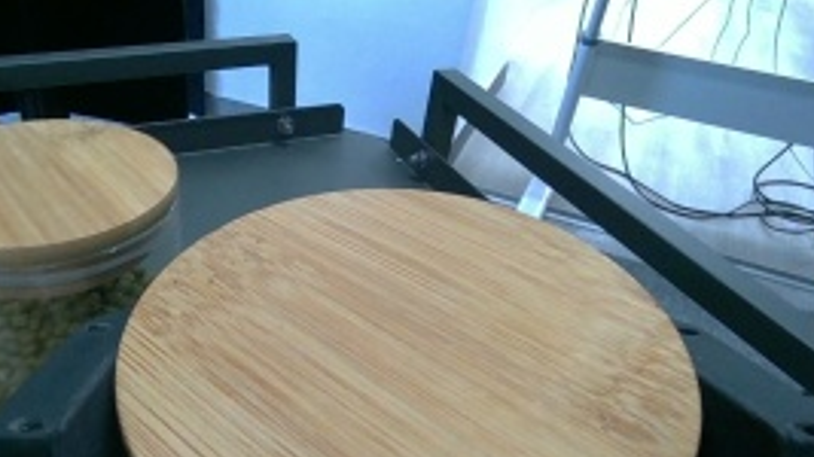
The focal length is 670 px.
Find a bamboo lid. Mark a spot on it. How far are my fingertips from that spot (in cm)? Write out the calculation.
Where the fingertips would meet: pixel (373, 348), depth ≈ 11.2 cm
Bamboo lid: pixel (410, 397), depth ≈ 6.1 cm
Ahead = object depth − fingertip depth = 6.1 − 11.2 = -5.1 cm
Right of the fingertips ≈ -0.1 cm
Down from the fingertips ≈ 0.2 cm
Distance = √(ahead² + right² + down²) = √((-5.1)² + (-0.1)² + 0.2²) = 5.1 cm
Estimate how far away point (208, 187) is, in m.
0.330
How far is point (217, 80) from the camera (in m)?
1.876
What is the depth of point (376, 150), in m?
0.370
